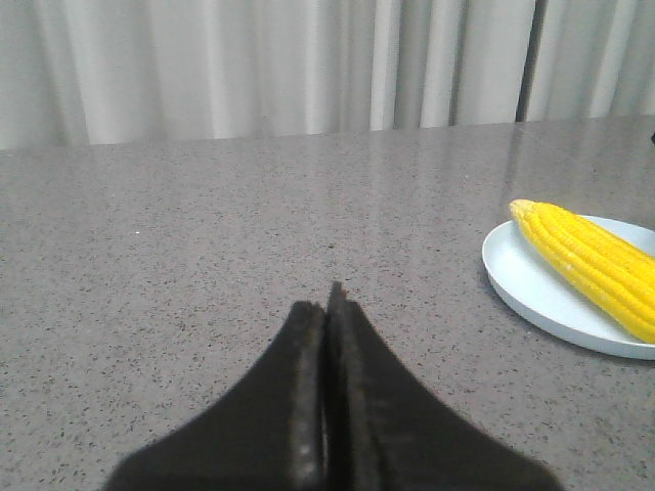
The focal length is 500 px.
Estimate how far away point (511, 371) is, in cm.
32.5
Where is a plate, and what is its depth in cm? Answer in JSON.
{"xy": [528, 285], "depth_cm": 40.2}
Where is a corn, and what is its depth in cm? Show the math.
Pixel: (604, 266)
Opposite edges: (572, 285), (613, 234)
Size in the image = √((613 − 572)² + (285 − 234)²) = 65 px
Real size ≈ 5.1 cm
Distance = focal length × real size ÷ size in the image = 500 × 5.1 ÷ 65 = 39.2 cm
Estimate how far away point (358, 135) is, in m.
0.766
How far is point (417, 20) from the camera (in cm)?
74.3
